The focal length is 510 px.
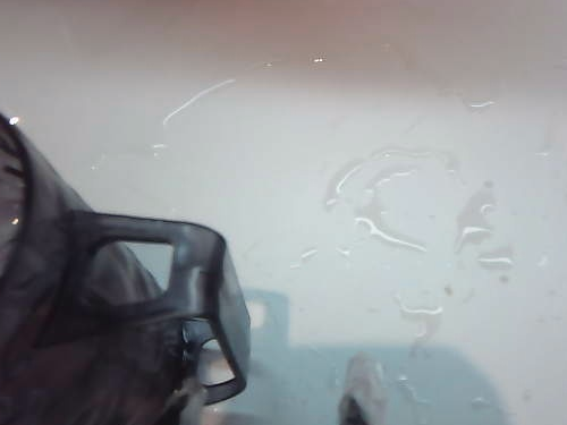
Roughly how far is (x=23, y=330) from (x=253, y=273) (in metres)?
0.103

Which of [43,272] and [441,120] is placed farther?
[441,120]

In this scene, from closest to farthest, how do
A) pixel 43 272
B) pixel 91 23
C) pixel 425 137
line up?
1. pixel 43 272
2. pixel 425 137
3. pixel 91 23

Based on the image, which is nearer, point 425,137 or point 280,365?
point 280,365

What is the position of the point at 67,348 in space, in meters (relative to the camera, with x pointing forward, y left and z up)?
(0.100, 0.040, -0.025)

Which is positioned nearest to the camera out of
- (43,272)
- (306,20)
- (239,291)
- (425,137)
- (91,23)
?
(43,272)

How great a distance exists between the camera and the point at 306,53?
235 millimetres

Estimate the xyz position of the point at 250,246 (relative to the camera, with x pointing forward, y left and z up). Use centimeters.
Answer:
(19.2, 1.2, -1.3)

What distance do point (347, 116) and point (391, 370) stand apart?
0.104 metres

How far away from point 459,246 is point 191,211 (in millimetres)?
102

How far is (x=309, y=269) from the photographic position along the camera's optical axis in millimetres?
184

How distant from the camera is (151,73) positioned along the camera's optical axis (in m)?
0.245

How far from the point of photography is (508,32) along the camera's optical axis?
222 mm

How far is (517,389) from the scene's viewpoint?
15.4 cm

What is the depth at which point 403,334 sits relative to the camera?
0.549ft

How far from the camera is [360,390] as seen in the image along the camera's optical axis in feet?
0.530

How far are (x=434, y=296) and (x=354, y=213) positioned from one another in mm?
42

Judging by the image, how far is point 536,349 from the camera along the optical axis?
0.158m

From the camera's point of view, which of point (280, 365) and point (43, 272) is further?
point (280, 365)

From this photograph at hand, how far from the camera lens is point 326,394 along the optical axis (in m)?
0.163

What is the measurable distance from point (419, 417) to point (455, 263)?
52 mm

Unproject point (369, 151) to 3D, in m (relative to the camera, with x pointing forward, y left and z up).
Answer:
(0.204, -0.034, 0.025)

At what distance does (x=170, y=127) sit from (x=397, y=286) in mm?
119
